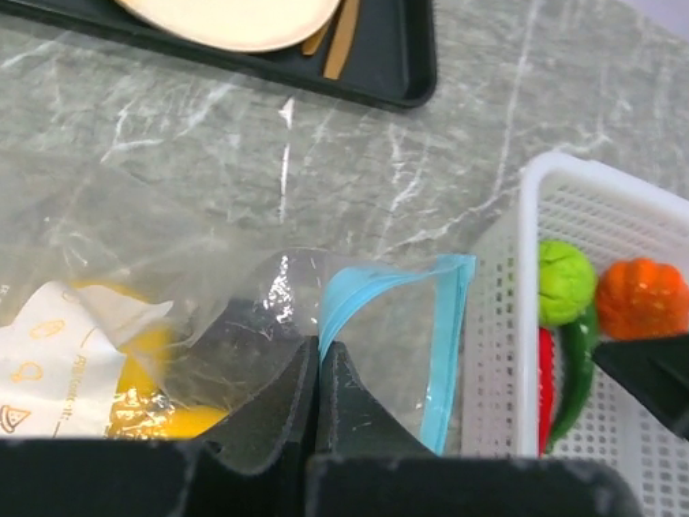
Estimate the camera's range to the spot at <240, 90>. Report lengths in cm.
Maybe 37.7 cm.
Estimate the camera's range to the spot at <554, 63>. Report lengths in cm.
Maybe 55.5 cm.
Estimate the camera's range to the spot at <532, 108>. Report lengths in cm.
Maybe 52.2 cm.
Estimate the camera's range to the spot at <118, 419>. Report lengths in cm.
Maybe 25.5 cm.
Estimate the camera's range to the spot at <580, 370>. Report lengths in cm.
Maybe 43.1 cm.
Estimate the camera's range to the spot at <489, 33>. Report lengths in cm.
Maybe 51.7 cm.
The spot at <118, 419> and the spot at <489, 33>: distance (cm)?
About 46.4 cm, straight-line.
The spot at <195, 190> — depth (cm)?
I'd say 34.6 cm.
